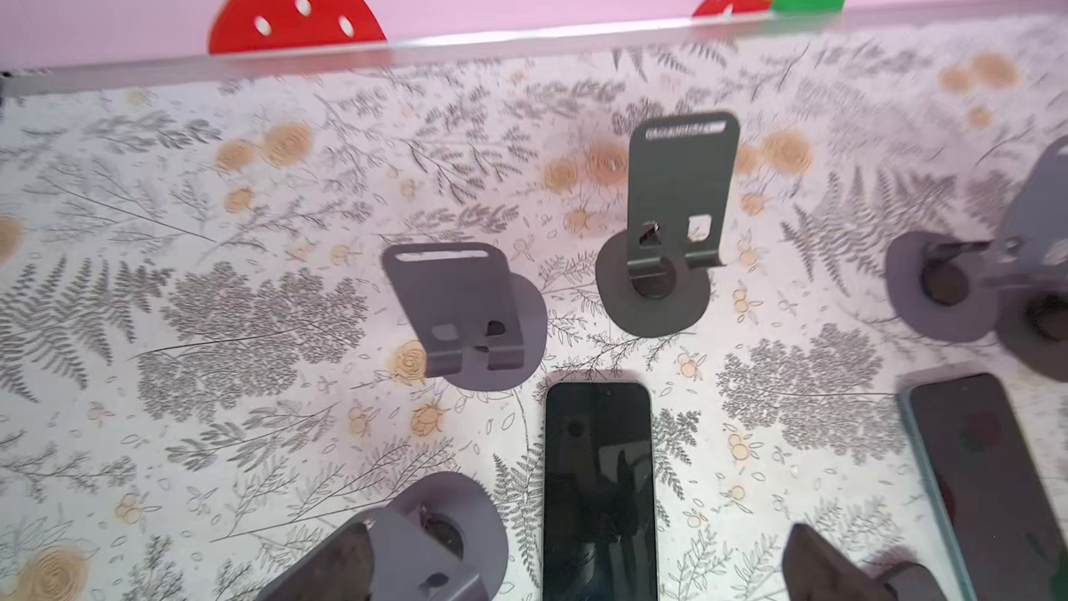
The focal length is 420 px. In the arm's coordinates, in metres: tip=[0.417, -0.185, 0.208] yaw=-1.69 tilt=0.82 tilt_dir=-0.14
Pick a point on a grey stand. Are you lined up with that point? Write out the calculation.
Grey stand: pixel (411, 562)
Spot straight below the gripper: (568, 499)
Error right in the picture ≈ -0.071 m
Error up in the picture ≈ -0.020 m
Picture right, in the arm's axes = (cos(yaw), sin(yaw)) = (cos(-1.69), sin(-1.69)) = (-0.119, -0.993)
Picture up, in the arm's axes = (-sin(yaw), cos(yaw)) = (0.993, -0.119)
Move = error right × picture right + error up × picture up = -0.071 × (-0.119, -0.993) + (-0.020) × (0.993, -0.119) = (-0.011, 0.073) m
Target = tip + move = (0.417, -0.185) + (-0.011, 0.073) = (0.406, -0.112) m
Length of the move = √((-0.011)² + 0.073²) = 0.074 m
Lined up (within 0.02 m)? 0.074 ≥ 0.02, so no
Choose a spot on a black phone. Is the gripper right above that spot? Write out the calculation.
Black phone: pixel (598, 498)
Spot straight below the gripper: (568, 499)
Error right in the picture ≈ 0.019 m
Error up in the picture ≈ 0.001 m
Picture right, in the arm's axes = (cos(yaw), sin(yaw)) = (cos(-1.69), sin(-1.69)) = (-0.119, -0.993)
Picture up, in the arm's axes = (-sin(yaw), cos(yaw)) = (0.993, -0.119)
Move = error right × picture right + error up × picture up = 0.019 × (-0.119, -0.993) + 0.001 × (0.993, -0.119) = (-0.001, -0.019) m
Target = tip + move = (0.417, -0.185) + (-0.001, -0.019) = (0.416, -0.204) m
Length of the move = √((-0.001)² + (-0.019)²) = 0.019 m
Lined up (within 0.02 m)? 0.019 < 0.02, so yes
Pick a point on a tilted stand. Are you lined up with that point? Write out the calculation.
Tilted stand: pixel (462, 316)
Spot straight below the gripper: (568, 499)
Error right in the picture ≈ -0.059 m
Error up in the picture ≈ 0.090 m
Picture right, in the arm's axes = (cos(yaw), sin(yaw)) = (cos(-1.69), sin(-1.69)) = (-0.119, -0.993)
Picture up, in the arm's axes = (-sin(yaw), cos(yaw)) = (0.993, -0.119)
Move = error right × picture right + error up × picture up = -0.059 × (-0.119, -0.993) + 0.090 × (0.993, -0.119) = (0.096, 0.048) m
Target = tip + move = (0.417, -0.185) + (0.096, 0.048) = (0.513, -0.137) m
Length of the move = √(0.096² + 0.048²) = 0.107 m
Lined up (within 0.02 m)? 0.107 ≥ 0.02, so no
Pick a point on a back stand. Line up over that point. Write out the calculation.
Back stand: pixel (671, 217)
Spot straight below the gripper: (568, 499)
Error right in the picture ≈ 0.056 m
Error up in the picture ≈ 0.140 m
Picture right, in the arm's axes = (cos(yaw), sin(yaw)) = (cos(-1.69), sin(-1.69)) = (-0.119, -0.993)
Picture up, in the arm's axes = (-sin(yaw), cos(yaw)) = (0.993, -0.119)
Move = error right × picture right + error up × picture up = 0.056 × (-0.119, -0.993) + 0.140 × (0.993, -0.119) = (0.132, -0.072) m
Target = tip + move = (0.417, -0.185) + (0.132, -0.072) = (0.549, -0.257) m
Length of the move = √(0.132² + (-0.072)²) = 0.150 m
Already lined up (within 0.02 m)? 0.150 ≥ 0.02, so no
